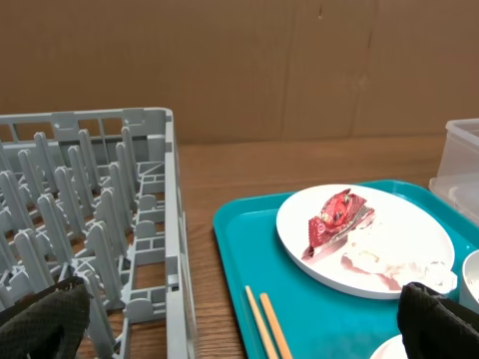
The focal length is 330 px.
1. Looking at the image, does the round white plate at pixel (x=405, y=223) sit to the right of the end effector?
yes
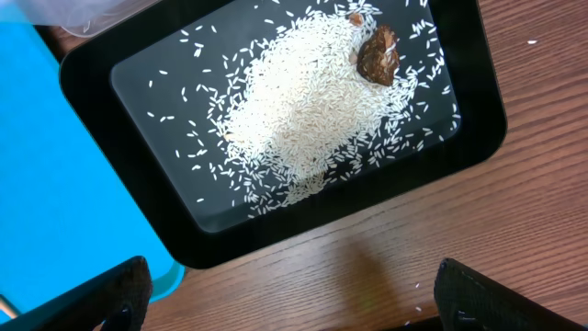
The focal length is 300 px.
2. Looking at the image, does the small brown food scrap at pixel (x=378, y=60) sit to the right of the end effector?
yes
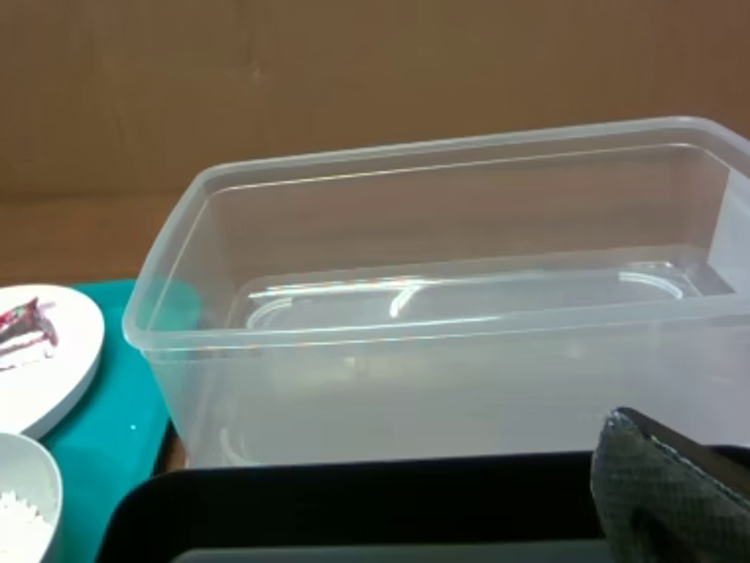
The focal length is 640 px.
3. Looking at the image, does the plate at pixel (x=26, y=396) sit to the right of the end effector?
no
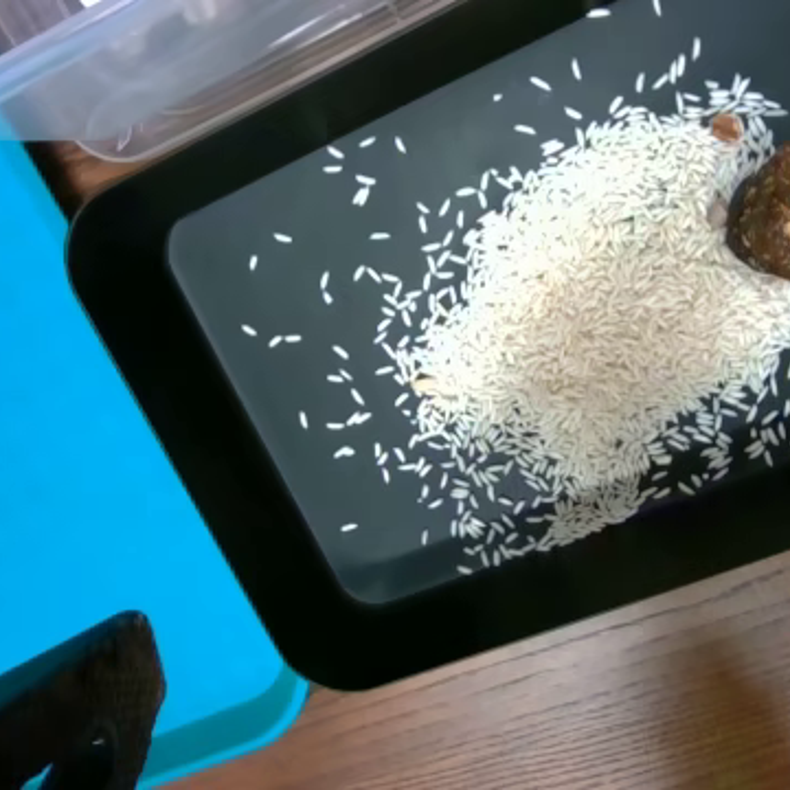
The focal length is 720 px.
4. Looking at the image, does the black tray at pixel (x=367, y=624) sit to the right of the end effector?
no
